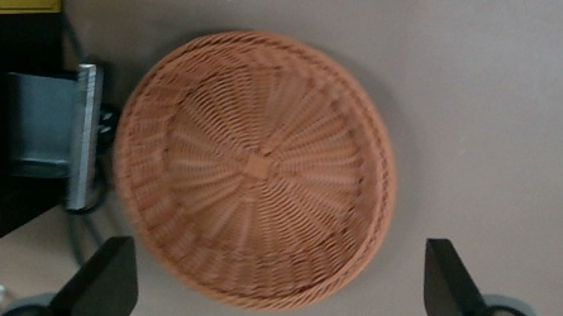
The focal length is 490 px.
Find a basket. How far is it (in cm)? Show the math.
Pixel: (257, 172)
Edges: (154, 67), (358, 271)
Size in the image = sqrt((358 - 154)^2 + (271 - 67)^2) = 288 px
True size: about 28.7 cm
Distance = focal length * true size / size in the image = 490 * 28.7 / 288 = 48.8 cm
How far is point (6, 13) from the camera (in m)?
0.46
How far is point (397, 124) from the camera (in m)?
0.52
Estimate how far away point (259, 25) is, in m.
0.52
